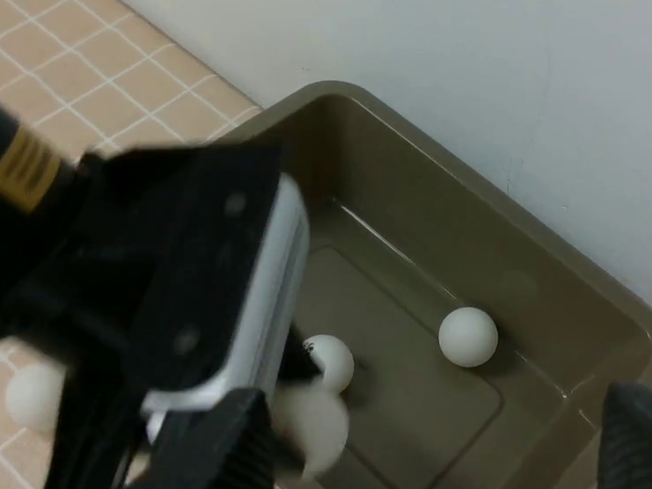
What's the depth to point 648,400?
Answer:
104 mm
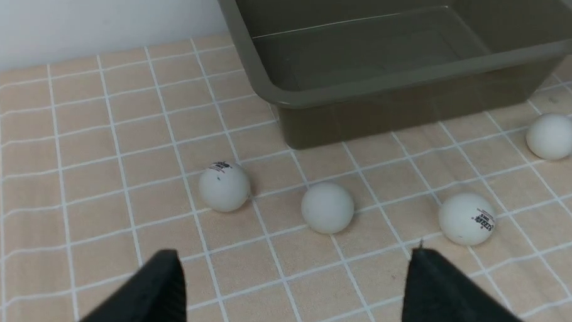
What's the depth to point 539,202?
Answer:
469 mm
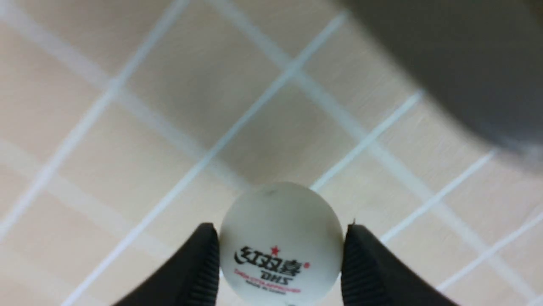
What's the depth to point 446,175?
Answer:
152 mm
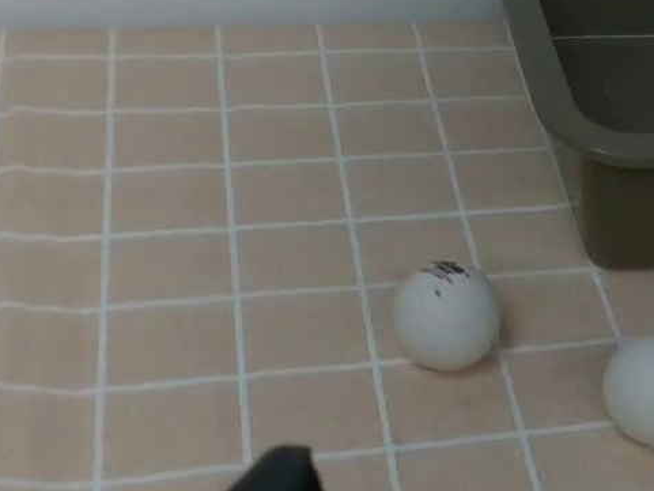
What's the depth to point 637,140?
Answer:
415 mm
